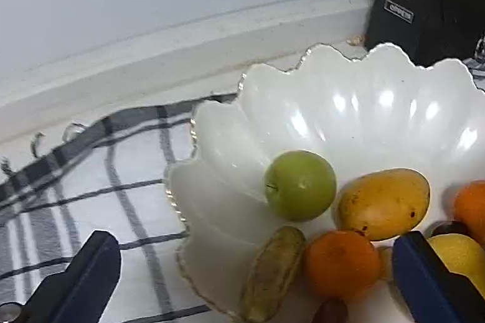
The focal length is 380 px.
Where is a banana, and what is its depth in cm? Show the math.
Location: (273, 274)
Edge pixels: (251, 267), (290, 289)
Apparent size = sqrt((290 - 251)^2 + (289 - 267)^2) = 45 px
Real size: about 2.2 cm
Depth = focal length * real size / apparent size = 380 * 2.2 / 45 = 18.6 cm
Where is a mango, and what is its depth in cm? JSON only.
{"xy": [382, 204], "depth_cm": 23.2}
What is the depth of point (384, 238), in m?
0.23
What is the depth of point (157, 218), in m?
0.28
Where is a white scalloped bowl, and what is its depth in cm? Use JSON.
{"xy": [385, 107], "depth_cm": 31.9}
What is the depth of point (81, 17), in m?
0.34
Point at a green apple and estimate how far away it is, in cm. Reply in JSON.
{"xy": [299, 185], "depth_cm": 24.2}
